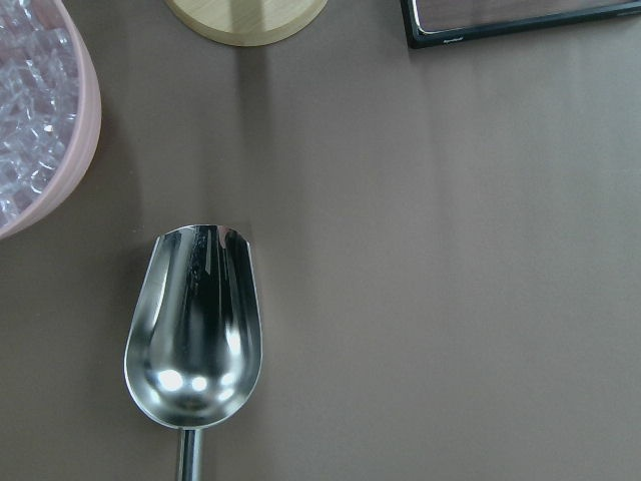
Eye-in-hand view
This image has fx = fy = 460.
Q: how far away is pixel (144, 141) from the camera in this shot
(Unit: cm)
A: 37.5
Q: distance from camera to pixel (399, 443)? (Unit: cm)
A: 38.3
Q: What depth does the camera see pixel (624, 16) at? (Unit: cm)
A: 39.3
